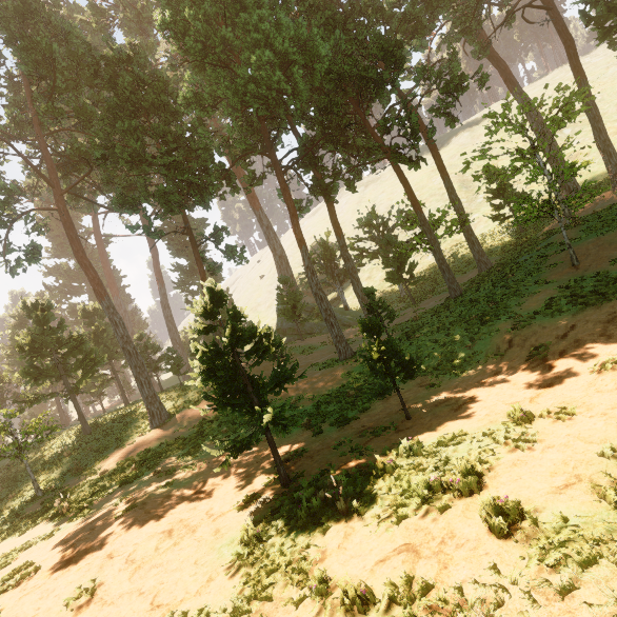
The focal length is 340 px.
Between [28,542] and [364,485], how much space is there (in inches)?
533

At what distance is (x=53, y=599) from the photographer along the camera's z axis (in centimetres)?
768

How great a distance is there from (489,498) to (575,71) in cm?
3011

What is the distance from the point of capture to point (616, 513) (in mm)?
4694

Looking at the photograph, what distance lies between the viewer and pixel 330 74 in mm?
20341

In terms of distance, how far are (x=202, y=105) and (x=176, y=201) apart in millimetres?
5515

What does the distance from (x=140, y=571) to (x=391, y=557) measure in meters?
6.10

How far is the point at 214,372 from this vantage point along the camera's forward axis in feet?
30.1

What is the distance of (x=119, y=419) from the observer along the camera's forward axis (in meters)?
25.8

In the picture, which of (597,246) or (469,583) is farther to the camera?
(597,246)

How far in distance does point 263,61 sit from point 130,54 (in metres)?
11.3

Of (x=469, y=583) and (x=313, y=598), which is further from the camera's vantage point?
(x=313, y=598)

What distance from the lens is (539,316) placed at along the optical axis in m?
14.1

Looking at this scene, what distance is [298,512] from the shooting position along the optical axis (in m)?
7.71

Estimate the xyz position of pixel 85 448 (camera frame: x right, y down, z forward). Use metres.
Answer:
(-15.03, 9.40, 22.46)

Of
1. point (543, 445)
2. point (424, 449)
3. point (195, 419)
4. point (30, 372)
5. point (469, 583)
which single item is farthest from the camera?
point (30, 372)

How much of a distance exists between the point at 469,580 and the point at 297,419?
37.4 feet

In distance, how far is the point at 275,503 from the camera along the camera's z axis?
892 centimetres

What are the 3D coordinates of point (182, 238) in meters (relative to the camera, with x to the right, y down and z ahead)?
(-17.21, -9.57, 45.64)

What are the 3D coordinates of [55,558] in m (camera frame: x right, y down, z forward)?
(-7.41, 7.30, 9.72)

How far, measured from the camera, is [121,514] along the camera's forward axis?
36.7ft

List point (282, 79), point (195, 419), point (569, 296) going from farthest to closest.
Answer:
point (195, 419) → point (282, 79) → point (569, 296)

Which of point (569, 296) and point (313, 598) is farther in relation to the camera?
point (569, 296)
